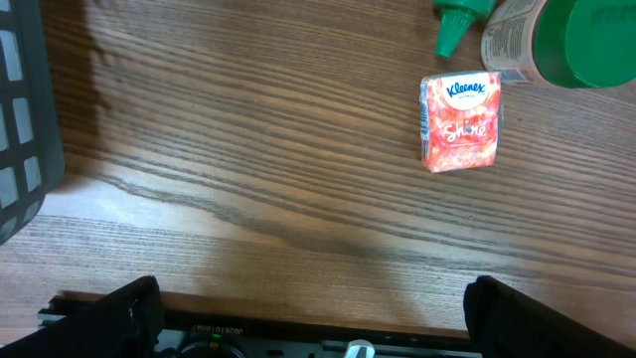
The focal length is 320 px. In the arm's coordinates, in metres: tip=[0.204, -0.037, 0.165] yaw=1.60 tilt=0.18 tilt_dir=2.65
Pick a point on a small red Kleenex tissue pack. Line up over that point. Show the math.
Small red Kleenex tissue pack: pixel (460, 122)
Going straight down, the gripper lands at: (297, 155)
Gap right in the image ≈ 0.123 m
Gap up in the image ≈ 0.031 m
Image right, in the arm's axes = (cos(yaw), sin(yaw)) = (cos(1.60), sin(1.60)) = (-0.029, 1.000)
Image up, in the arm's axes = (-sin(yaw), cos(yaw)) = (-1.000, -0.029)
Move = gap right × image right + gap up × image up = 0.123 × (-0.029, 1.000) + 0.031 × (-1.000, -0.029) = (-0.035, 0.122) m
Target = tip + move = (0.204, -0.037) + (-0.035, 0.122) = (0.169, 0.085) m
Distance to move = √((-0.035)² + 0.122²) = 0.127 m
Lined up before moving (within 0.02 m)? 0.127 ≥ 0.02, so no
